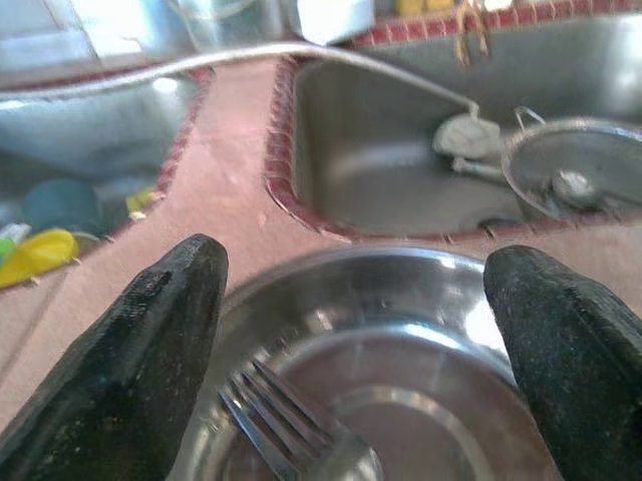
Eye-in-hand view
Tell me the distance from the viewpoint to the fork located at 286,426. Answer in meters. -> 0.131
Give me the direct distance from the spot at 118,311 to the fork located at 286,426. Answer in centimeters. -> 8.5
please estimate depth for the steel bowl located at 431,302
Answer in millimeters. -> 156
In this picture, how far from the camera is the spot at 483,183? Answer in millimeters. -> 468
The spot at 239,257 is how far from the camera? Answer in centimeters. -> 19.6
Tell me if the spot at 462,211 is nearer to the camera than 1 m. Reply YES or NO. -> YES.
